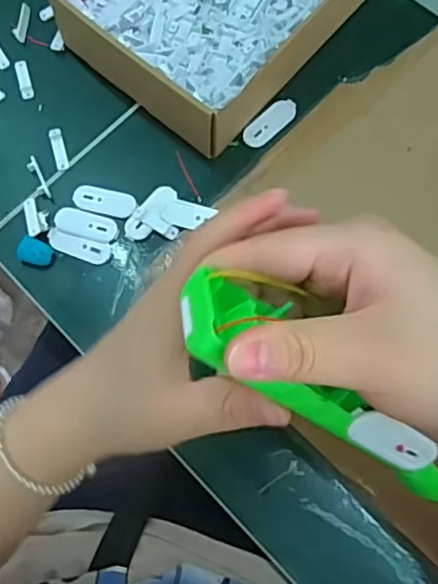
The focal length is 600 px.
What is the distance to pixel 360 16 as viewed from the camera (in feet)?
1.62

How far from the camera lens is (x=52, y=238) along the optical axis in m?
0.44

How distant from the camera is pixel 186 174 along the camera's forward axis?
464 millimetres

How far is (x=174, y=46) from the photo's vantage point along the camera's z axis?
461mm

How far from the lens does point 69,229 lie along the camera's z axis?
445mm

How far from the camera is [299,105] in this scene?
473 millimetres

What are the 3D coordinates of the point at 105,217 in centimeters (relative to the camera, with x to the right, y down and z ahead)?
(-8.6, -5.7, 44.7)

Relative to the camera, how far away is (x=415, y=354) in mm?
216

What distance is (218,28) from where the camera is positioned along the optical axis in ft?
1.57

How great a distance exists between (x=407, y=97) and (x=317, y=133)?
7.6cm

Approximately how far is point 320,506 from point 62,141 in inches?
12.75

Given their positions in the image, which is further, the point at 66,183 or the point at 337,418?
the point at 66,183

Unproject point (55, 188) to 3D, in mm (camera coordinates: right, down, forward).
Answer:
(-128, -81, 455)

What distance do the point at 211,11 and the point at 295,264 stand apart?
1.114 ft

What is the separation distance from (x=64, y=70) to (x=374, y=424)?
1.260 ft

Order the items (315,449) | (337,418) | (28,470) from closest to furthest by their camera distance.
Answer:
(337,418)
(28,470)
(315,449)

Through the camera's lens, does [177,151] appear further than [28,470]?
Yes

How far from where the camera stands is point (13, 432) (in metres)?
0.30

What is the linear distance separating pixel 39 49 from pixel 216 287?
0.36 metres

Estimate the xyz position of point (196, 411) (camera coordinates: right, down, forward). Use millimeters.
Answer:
(-10, 50, 259)

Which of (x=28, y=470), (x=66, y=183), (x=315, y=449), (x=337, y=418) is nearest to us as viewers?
(x=337, y=418)

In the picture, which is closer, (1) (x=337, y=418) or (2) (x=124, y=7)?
(1) (x=337, y=418)

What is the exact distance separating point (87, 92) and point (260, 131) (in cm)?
14.7
